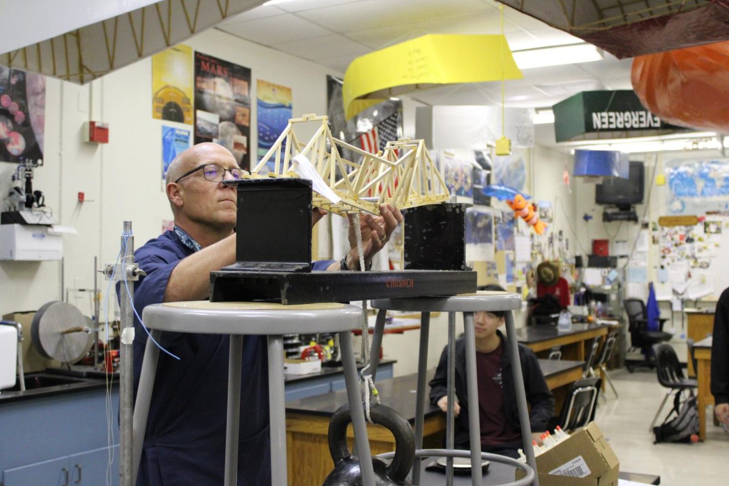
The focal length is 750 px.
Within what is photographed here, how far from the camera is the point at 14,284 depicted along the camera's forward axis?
4476 millimetres

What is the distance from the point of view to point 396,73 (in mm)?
4707

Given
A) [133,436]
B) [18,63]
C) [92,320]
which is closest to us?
[133,436]

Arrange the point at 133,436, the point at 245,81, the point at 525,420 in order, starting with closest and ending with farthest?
the point at 133,436 < the point at 525,420 < the point at 245,81

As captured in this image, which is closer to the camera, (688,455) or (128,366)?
(128,366)

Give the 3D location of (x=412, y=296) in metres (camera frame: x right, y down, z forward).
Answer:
(0.10, 0.11, 1.58)

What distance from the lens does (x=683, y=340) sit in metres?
12.8

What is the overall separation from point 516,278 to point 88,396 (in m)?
7.85

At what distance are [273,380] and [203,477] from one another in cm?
81

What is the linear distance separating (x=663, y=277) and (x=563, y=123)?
6.81m

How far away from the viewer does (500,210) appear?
34.3ft

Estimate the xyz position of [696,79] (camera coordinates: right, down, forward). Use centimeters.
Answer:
(122, -60, 278)

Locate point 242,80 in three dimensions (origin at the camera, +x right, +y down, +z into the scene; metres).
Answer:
(-0.99, -1.32, 6.11)

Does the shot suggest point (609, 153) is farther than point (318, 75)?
Yes

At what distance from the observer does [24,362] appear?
434cm

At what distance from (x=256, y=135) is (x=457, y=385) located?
3.03 m

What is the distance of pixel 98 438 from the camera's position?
3.94 meters

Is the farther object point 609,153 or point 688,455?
point 609,153

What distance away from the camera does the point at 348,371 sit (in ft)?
4.04

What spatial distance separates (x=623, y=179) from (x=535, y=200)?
2351mm

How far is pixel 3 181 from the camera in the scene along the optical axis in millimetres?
4425

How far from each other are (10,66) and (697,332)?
9.70 metres

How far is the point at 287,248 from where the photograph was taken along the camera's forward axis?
1.27 m
